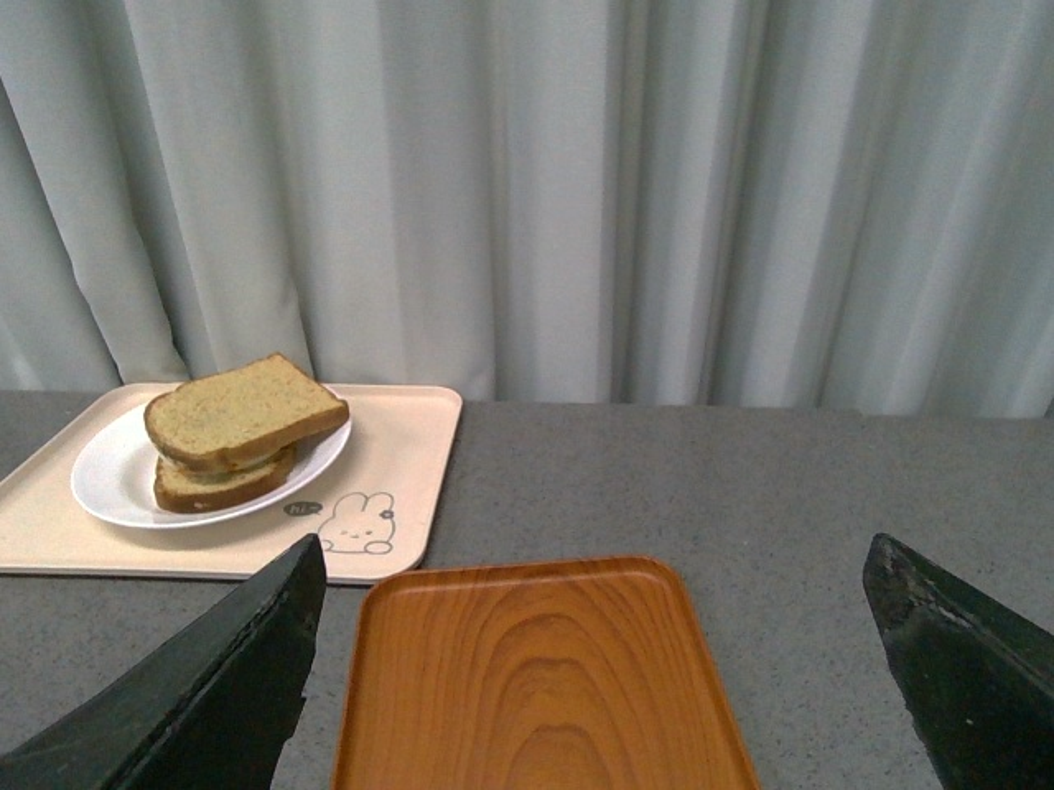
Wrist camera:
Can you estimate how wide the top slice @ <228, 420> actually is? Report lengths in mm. 136 mm
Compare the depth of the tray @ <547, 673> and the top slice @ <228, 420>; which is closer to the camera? the tray
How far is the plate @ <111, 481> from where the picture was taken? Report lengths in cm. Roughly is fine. 56 cm
